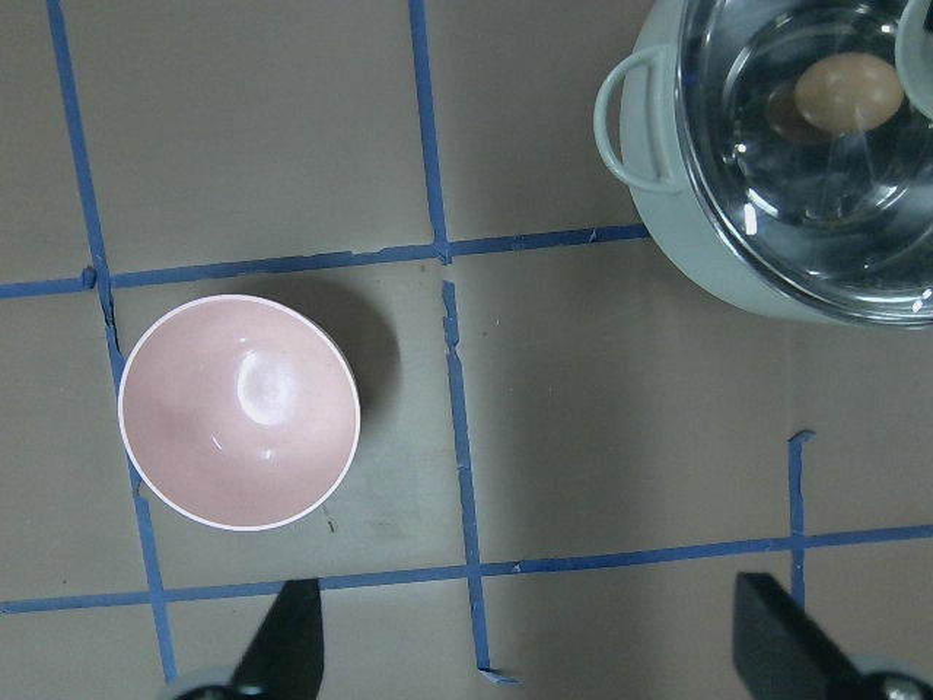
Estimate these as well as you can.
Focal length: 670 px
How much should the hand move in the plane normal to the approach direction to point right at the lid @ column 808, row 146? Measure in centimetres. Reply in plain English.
Go 19.0 centimetres right and 15.4 centimetres up.
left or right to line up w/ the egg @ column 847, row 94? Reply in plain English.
The answer is right.
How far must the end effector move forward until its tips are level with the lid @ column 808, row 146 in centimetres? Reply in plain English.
Close to 26.0 centimetres.
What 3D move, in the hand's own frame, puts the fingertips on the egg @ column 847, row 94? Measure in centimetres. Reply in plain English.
Shift 19.3 centimetres right, 17.6 centimetres up and 22.5 centimetres forward.
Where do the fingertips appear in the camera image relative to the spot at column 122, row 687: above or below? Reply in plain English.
The fingertips appear above the spot at column 122, row 687 in the camera image.
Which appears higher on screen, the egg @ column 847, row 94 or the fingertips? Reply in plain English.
The egg @ column 847, row 94 is higher in the image.
